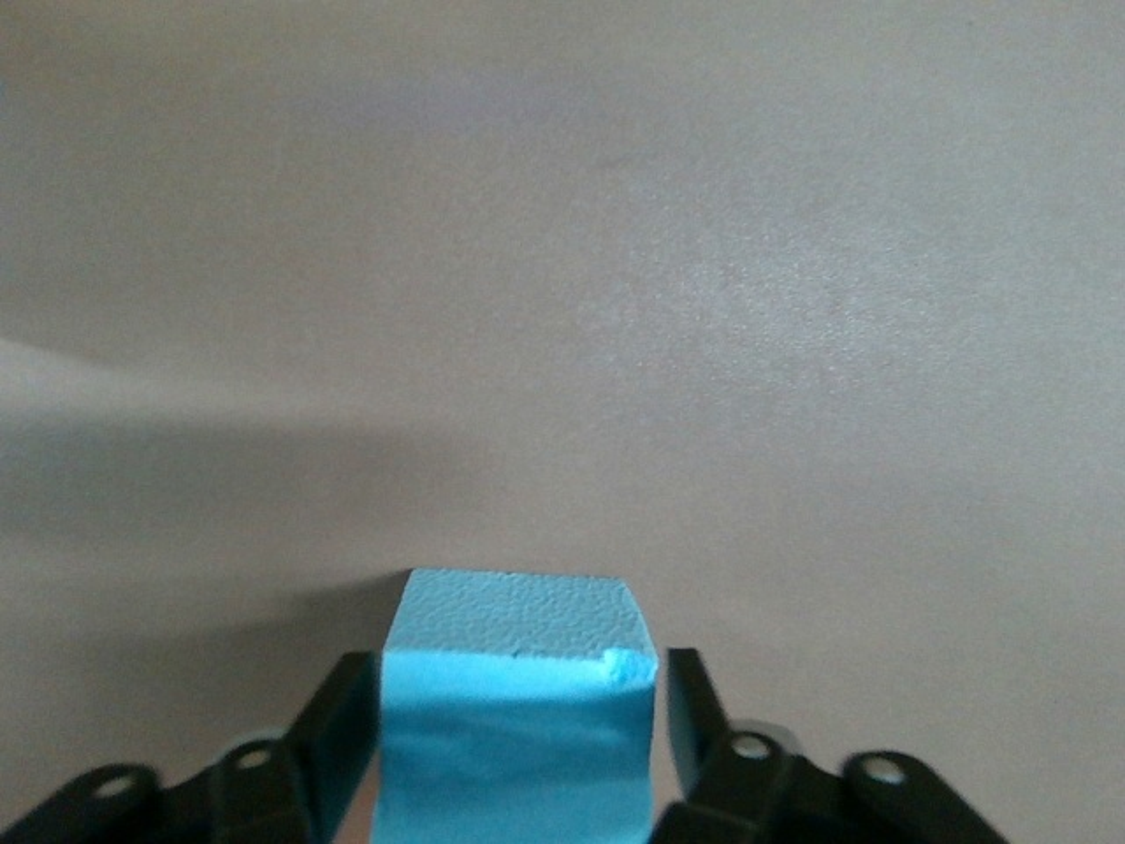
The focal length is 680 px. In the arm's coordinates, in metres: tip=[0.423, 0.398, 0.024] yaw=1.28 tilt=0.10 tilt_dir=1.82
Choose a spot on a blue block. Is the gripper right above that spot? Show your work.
Blue block: pixel (517, 690)
Where the gripper would land: (521, 672)
Error right in the picture ≈ -0.001 m
Error up in the picture ≈ 0.006 m, ignoring height (the point only appears below the landing spot because of the viewpoint)
Picture right, in the arm's axes = (cos(yaw), sin(yaw)) = (cos(1.28), sin(1.28)) = (0.287, 0.958)
Picture up, in the arm's axes = (-sin(yaw), cos(yaw)) = (-0.958, 0.287)
Move = error right × picture right + error up × picture up = -0.001 × (0.287, 0.958) + 0.006 × (-0.958, 0.287) = (-0.006, 0.001) m
New position = tip + move = (0.423, 0.398) + (-0.006, 0.001) = (0.417, 0.399) m
Distance to move = √((-0.006)² + 0.001²) = 0.006 m
Lined up (within 0.02 m)? 0.006 < 0.02, so yes
